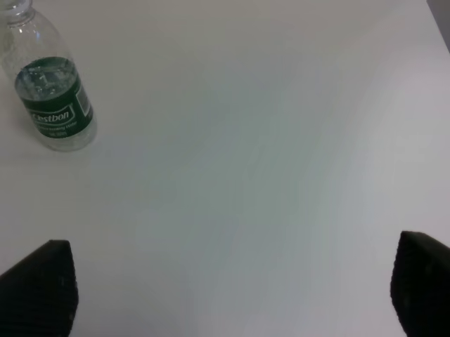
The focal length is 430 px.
How far would the fingers have to move in a straight line to touch the bottle?
28.7 cm.
